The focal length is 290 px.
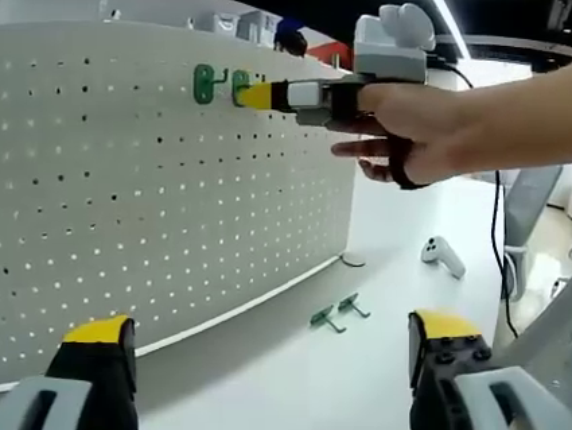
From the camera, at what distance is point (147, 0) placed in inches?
76.66

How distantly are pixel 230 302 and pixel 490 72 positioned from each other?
592.9 cm

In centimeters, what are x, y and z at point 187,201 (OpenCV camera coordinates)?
(-10.8, -1.4, 30.2)

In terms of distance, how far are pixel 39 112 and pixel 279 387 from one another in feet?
1.201

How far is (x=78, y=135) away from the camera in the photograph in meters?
0.195

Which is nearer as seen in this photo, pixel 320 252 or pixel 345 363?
pixel 345 363

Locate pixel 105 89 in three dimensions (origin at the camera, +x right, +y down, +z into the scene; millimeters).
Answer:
(-162, -109, 200)

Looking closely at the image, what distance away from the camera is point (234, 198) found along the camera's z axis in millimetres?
352

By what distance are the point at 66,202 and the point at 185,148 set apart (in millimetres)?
136

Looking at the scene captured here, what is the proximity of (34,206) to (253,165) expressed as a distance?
26.3cm

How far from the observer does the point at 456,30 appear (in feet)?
9.408

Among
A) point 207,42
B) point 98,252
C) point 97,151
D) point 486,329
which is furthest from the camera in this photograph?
point 486,329

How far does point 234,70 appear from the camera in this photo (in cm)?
29.7

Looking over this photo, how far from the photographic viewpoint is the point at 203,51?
0.260 meters

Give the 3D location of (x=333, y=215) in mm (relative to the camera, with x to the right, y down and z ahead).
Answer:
(90, 1, 540)

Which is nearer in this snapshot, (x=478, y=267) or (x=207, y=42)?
(x=207, y=42)

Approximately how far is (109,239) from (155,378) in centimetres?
17.2

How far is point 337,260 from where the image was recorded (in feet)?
1.947

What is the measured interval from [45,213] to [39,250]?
0.119ft

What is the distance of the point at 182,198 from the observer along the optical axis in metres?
0.296

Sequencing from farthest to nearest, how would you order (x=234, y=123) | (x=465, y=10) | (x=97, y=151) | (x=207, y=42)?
(x=465, y=10) > (x=234, y=123) > (x=207, y=42) > (x=97, y=151)

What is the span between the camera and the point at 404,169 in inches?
9.01
